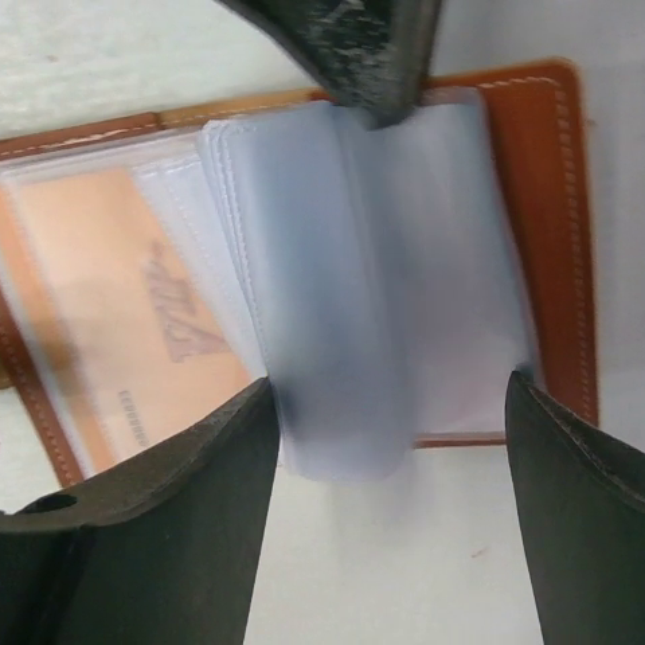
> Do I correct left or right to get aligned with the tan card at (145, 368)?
left
